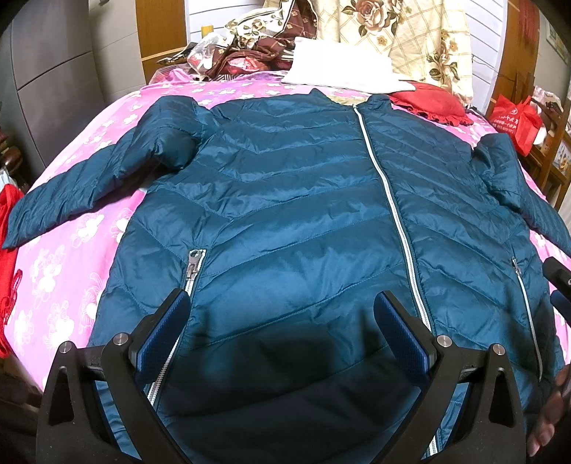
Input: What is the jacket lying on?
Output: a pink floral cover
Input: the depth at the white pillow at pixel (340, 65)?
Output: Estimated at 606 millimeters.
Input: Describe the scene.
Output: A dark teal quilted jacket is spread out on a pink floral cover, with its sleeves stretched to both sides. Behind it are a white pillow-like item, patterned fabrics and some red items. Two dark gripper fingers with blue pads reach in from the bottom of the view.
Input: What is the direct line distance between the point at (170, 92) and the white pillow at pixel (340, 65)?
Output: Approximately 563 millimeters.
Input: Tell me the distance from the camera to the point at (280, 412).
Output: It's about 102 millimeters away.
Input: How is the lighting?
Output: The scene is brightly and clearly lit.
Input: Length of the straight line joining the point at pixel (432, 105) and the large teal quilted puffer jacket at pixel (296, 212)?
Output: It comes to 676 millimeters.
